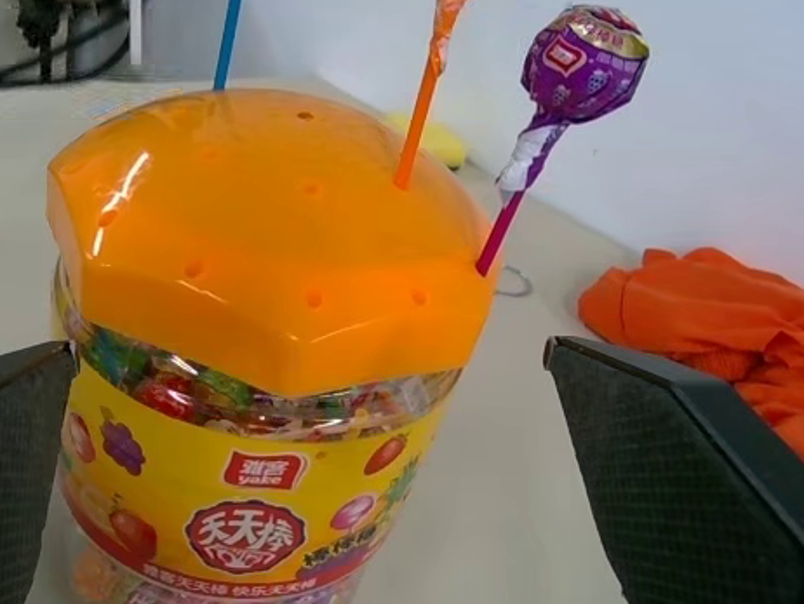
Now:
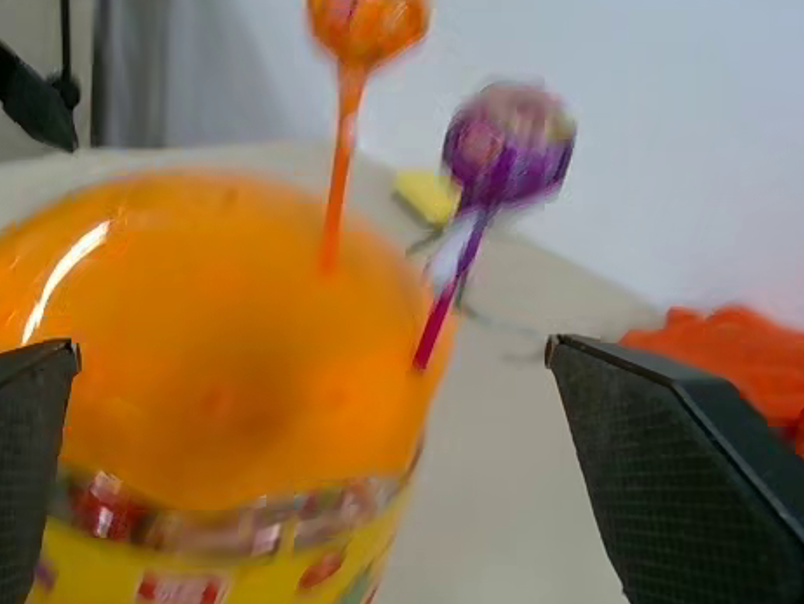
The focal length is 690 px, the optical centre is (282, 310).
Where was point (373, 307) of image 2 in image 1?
[440, 217]
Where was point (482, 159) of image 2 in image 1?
[564, 73]
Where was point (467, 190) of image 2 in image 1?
[543, 106]
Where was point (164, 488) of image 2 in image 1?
[258, 376]
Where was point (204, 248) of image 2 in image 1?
[285, 158]
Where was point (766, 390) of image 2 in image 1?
[737, 325]
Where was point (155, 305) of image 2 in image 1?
[247, 209]
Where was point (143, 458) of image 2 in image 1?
[241, 348]
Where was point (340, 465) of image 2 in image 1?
[412, 359]
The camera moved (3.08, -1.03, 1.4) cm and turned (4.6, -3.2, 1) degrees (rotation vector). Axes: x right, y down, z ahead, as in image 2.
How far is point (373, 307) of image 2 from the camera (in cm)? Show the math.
Same point in image 1: (440, 217)
Lens distortion: small
With the camera's turn undone = (440, 217) rotated by (-4.6, 3.2, -1) degrees = (479, 269)
Shift in x = 479 - 373 = 106 px
Pixels from centre = 479 - 282 = 197 px
Depth = (focal length · move right - pixels from centre · move ahead) / shift = (690 · 3.08 - 197 · 1.4) / 106 = (2125.2 - 275.8) / 106 = 1849.4 / 106 = 17.4 cm
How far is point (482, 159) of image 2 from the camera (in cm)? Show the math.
Same point in image 1: (564, 73)
Lens distortion: small
With the camera's turn undone = (564, 73) rotated by (-4.6, 3.2, -1) degrees = (599, 123)
Shift in x = 599 - 482 = 117 px
Pixels from centre = 599 - 282 = 317 px
Depth = (focal length · move right - pixels from centre · move ahead) / shift = (690 · 3.08 - 317 · 1.4) / 117 = (2125.2 - 443.8) / 117 = 1681.4 / 117 = 14.4 cm
